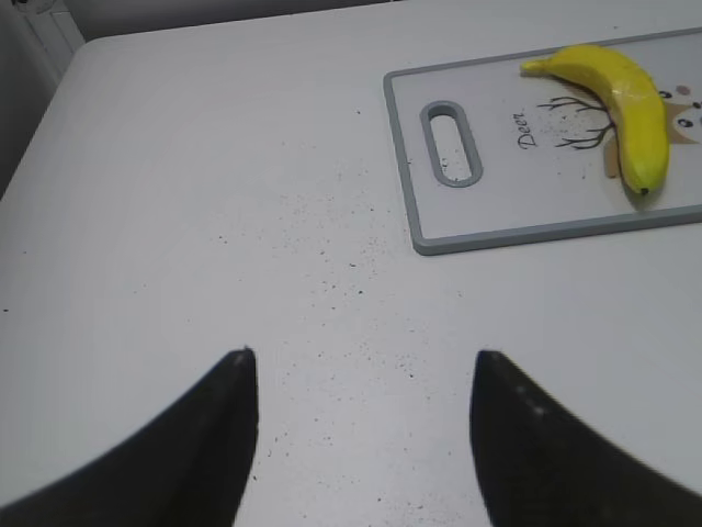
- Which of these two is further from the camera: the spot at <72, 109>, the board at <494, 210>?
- The spot at <72, 109>.
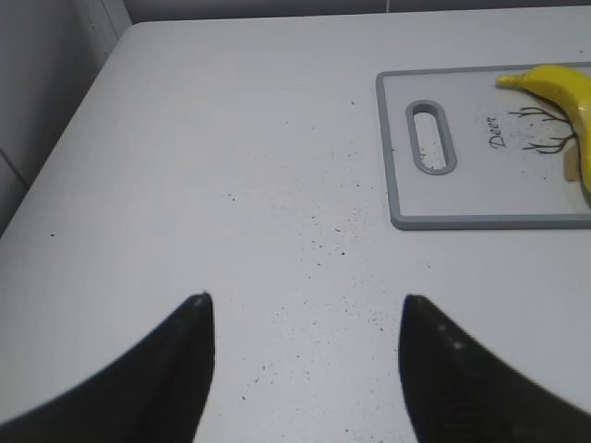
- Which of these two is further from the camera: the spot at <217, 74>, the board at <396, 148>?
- The spot at <217, 74>.
